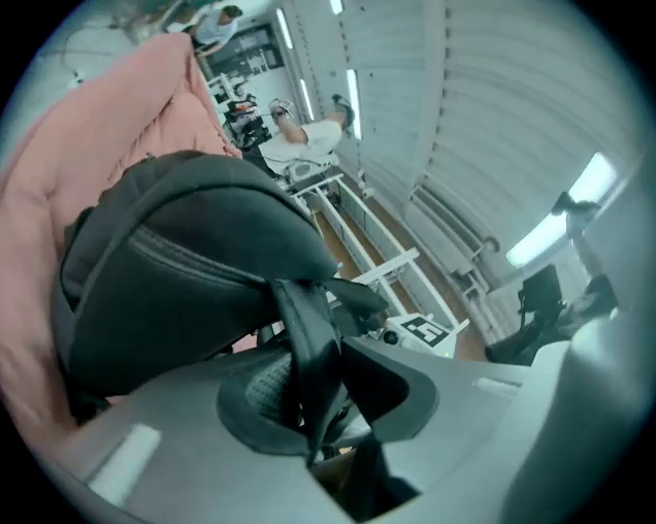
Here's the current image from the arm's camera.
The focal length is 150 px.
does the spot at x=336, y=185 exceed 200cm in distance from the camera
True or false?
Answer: true
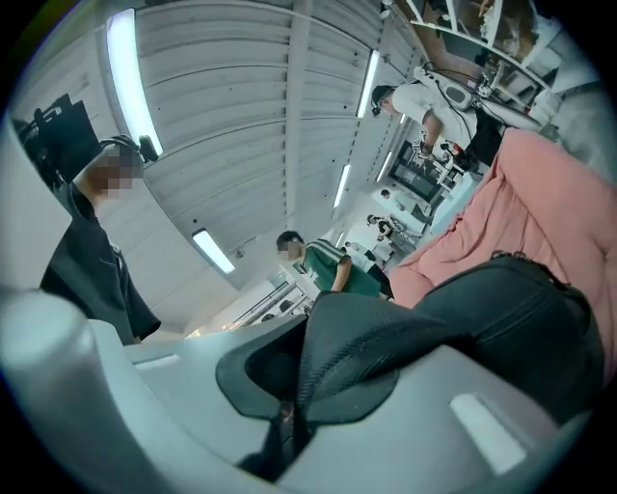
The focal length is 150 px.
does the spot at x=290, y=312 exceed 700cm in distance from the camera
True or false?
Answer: false
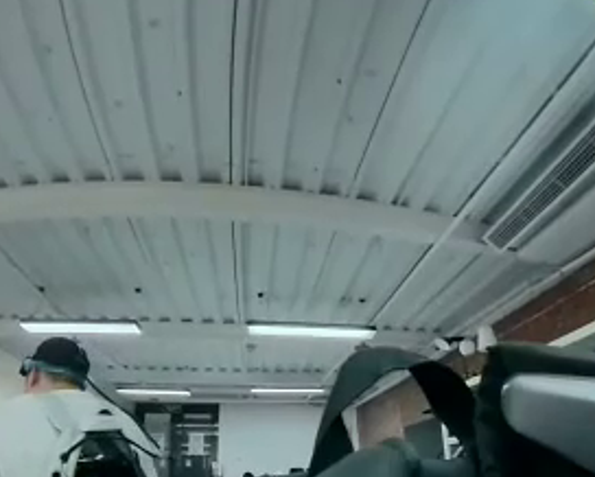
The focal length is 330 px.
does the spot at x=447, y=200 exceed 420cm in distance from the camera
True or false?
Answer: false
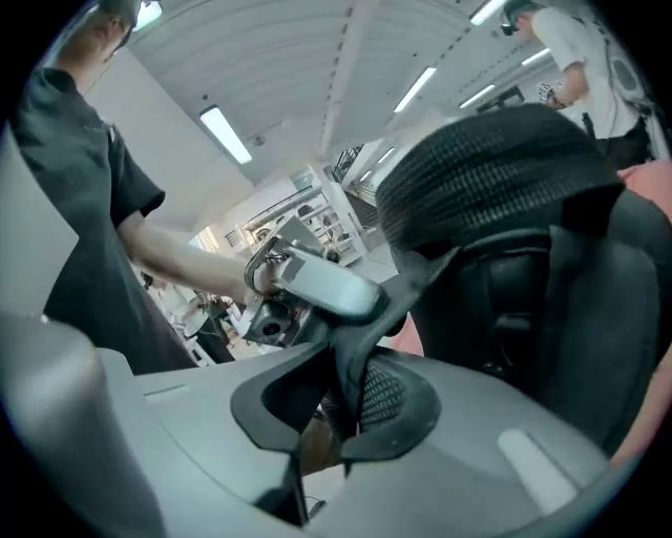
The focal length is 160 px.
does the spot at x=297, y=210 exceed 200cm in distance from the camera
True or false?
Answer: true
